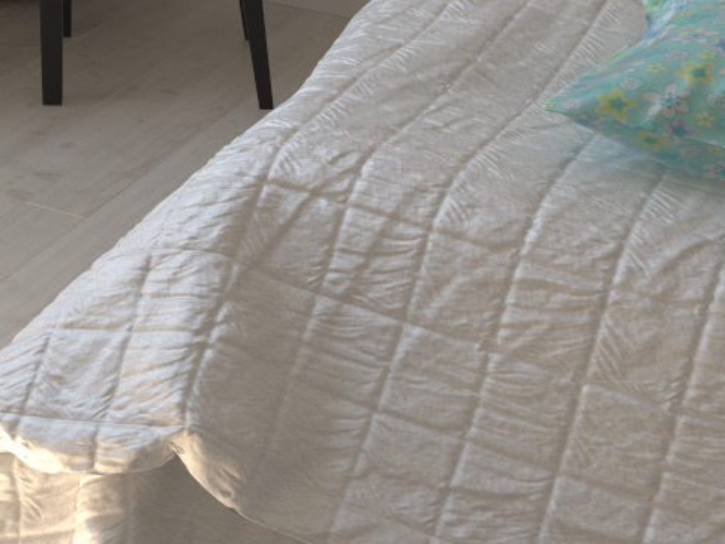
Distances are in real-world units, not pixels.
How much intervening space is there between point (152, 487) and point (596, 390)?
388mm

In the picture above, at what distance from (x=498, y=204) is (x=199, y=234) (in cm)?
27

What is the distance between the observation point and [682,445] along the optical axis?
109 cm

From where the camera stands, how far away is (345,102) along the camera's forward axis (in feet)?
4.23

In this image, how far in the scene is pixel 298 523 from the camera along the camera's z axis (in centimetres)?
111

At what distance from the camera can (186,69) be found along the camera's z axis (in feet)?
8.83

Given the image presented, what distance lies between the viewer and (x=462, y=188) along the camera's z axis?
1167 mm

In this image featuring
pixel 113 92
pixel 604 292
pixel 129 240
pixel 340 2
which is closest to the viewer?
pixel 604 292

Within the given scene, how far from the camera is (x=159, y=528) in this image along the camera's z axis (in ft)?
3.82

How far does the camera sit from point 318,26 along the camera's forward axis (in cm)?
299

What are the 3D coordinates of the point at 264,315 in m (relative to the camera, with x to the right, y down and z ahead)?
(-0.09, 0.04, 1.16)

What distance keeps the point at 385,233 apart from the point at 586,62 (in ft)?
1.35

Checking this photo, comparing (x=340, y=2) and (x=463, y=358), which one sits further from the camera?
(x=340, y=2)

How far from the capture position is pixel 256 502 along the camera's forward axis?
3.64 ft

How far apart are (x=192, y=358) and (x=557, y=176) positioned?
365 millimetres

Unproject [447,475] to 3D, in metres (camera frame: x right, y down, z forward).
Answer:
(0.07, 0.17, 1.13)

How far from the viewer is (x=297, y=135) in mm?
1230

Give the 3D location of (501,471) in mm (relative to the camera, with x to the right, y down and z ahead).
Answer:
(116, 166, 1128)

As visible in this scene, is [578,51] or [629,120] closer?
[629,120]

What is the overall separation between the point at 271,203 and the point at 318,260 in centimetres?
7

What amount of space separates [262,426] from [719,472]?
374 mm

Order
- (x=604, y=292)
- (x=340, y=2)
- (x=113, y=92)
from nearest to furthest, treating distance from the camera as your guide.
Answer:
(x=604, y=292) → (x=113, y=92) → (x=340, y=2)

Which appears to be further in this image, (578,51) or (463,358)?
(578,51)
